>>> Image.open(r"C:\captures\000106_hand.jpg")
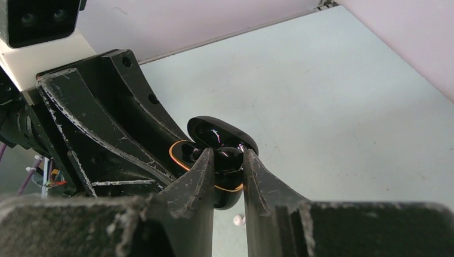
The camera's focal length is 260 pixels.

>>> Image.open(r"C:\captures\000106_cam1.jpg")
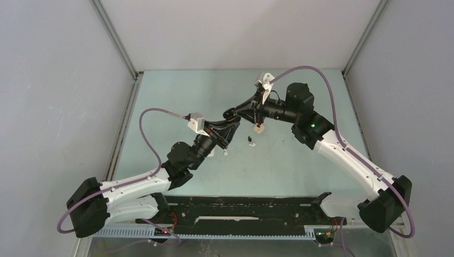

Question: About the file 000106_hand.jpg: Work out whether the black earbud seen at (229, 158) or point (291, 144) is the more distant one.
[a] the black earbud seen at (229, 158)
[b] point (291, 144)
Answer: [b] point (291, 144)

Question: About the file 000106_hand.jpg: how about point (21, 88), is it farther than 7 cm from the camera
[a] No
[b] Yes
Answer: [b] Yes

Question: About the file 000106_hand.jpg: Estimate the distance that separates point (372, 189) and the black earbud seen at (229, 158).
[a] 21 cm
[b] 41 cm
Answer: [b] 41 cm

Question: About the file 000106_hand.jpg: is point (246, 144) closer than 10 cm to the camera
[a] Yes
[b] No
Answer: [b] No

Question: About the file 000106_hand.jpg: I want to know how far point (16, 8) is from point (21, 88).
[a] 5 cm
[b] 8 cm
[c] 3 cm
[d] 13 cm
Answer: [a] 5 cm

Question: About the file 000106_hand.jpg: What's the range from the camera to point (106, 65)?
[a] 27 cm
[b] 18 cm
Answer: [b] 18 cm

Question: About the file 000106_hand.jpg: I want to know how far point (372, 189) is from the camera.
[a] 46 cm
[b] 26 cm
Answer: [a] 46 cm

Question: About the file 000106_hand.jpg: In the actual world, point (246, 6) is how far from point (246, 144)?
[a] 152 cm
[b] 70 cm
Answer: [b] 70 cm

